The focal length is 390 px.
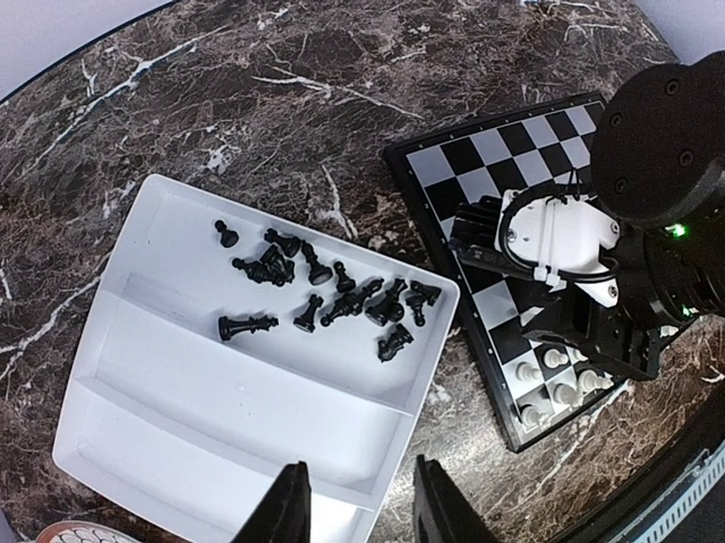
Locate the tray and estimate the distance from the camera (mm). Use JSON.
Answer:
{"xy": [169, 407], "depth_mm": 283}

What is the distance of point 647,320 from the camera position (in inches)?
6.45

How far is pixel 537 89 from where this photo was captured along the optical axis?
0.362 metres

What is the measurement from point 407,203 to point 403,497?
0.808ft

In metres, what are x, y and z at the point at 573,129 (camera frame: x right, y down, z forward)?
(0.227, -0.147, 0.337)

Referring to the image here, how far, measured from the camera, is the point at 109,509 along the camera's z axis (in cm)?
26.3

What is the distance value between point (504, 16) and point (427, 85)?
6.83 inches

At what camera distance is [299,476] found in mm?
86

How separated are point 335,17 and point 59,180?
0.340 metres

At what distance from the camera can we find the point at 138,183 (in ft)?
1.039

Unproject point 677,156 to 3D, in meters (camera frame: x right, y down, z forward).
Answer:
(0.095, -0.034, 0.083)

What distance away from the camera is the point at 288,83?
342 millimetres

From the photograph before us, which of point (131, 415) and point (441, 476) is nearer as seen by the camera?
point (441, 476)

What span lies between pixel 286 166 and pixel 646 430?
448mm

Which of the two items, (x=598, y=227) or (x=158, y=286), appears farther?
(x=158, y=286)

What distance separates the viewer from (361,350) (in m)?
0.301

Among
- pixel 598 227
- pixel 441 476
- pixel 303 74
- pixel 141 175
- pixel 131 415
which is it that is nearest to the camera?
pixel 441 476

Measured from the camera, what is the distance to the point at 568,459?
0.296 m
